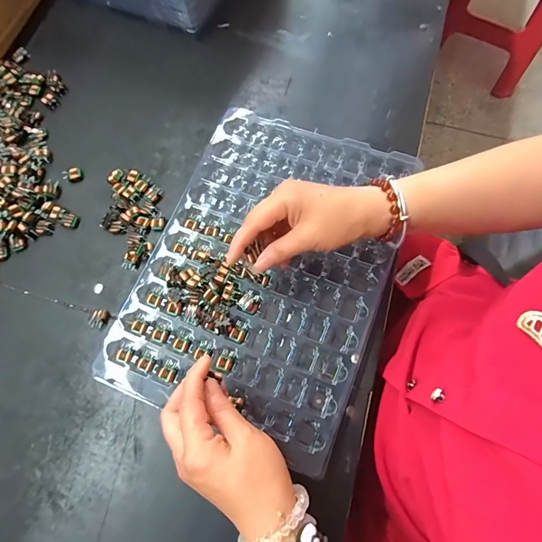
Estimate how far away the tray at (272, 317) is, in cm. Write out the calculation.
Opposite edges: (401, 152), (291, 468)
Real span ≈ 35.4 cm
Apparent span = √((401 - 291)² + (468 - 152)²) = 335 px
Focal length ≈ 350 px
Depth = focal length · real span / apparent span = 350 · 35.4 / 335 = 37.0 cm
